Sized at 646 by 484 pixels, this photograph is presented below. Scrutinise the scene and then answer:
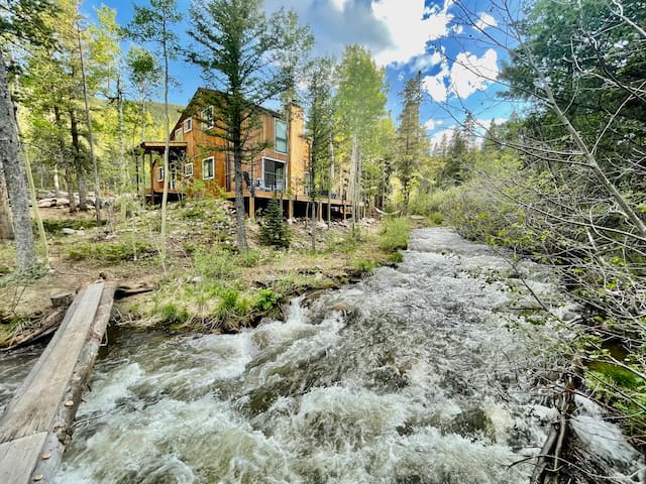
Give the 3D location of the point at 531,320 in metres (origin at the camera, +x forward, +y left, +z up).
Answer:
(2.50, -2.05, -0.77)

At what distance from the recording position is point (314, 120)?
1022 cm

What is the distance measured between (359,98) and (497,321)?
457 inches

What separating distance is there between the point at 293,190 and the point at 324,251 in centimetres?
613

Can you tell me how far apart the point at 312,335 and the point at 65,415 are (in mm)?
3468

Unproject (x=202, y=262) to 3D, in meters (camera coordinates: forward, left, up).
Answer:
(7.09, 3.37, -0.58)

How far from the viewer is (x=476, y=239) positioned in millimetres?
3582

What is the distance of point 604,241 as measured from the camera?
13.1 feet

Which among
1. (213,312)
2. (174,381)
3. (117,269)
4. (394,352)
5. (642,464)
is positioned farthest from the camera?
(117,269)

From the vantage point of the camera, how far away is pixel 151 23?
652cm

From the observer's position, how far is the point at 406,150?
74.9 ft

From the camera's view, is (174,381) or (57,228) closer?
(174,381)

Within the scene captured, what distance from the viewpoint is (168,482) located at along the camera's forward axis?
233cm

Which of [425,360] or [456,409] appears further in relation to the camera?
[425,360]

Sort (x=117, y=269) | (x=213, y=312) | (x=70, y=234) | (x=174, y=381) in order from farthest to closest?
(x=70, y=234), (x=117, y=269), (x=213, y=312), (x=174, y=381)

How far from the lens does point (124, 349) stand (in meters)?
4.41

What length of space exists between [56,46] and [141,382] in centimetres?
1029

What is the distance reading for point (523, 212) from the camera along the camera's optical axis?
2.46 meters

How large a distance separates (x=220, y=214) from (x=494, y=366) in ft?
34.2

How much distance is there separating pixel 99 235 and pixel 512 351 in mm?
13569

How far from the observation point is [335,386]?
3.64m

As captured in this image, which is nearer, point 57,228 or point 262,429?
point 262,429

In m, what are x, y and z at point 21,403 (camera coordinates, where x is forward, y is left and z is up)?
(2.32, 2.76, -1.48)
